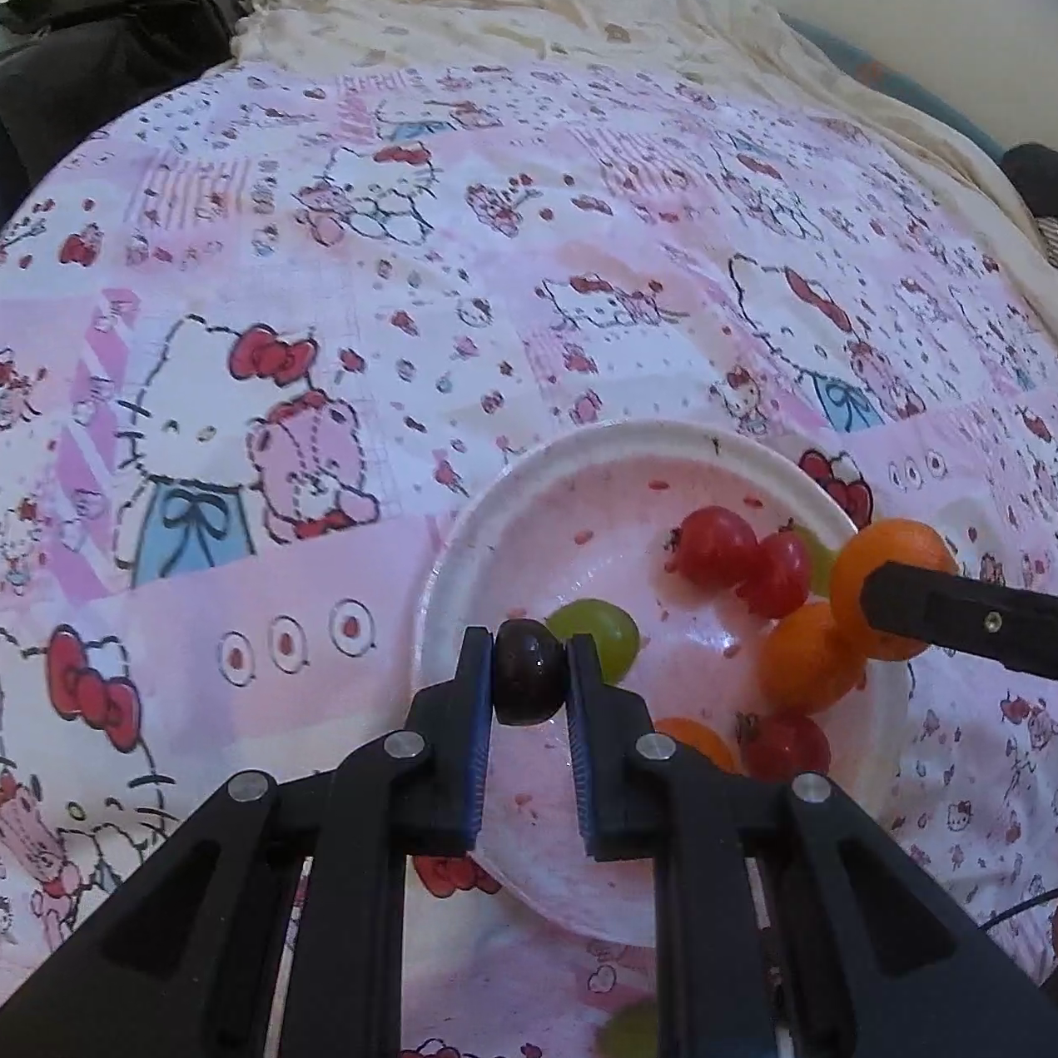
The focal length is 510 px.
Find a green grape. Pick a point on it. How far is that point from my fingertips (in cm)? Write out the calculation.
Where the fingertips would meet: at (525, 651), depth ≈ 13.1 cm
Green grape: at (613, 628), depth ≈ 16.1 cm
Forward = object depth - fingertip depth = 16.1 - 13.1 = 3.0 cm
Right of the fingertips ≈ 2.8 cm
Down from the fingertips ≈ 0.1 cm
Straight-line distance = √(forward² + right² + down²) = √(3.0² + 2.8² + 0.1²) = 4.1 cm
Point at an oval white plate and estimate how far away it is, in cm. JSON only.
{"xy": [580, 519], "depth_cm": 19.8}
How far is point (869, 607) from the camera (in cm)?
11.4
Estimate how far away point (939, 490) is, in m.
0.227
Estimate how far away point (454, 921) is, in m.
0.120
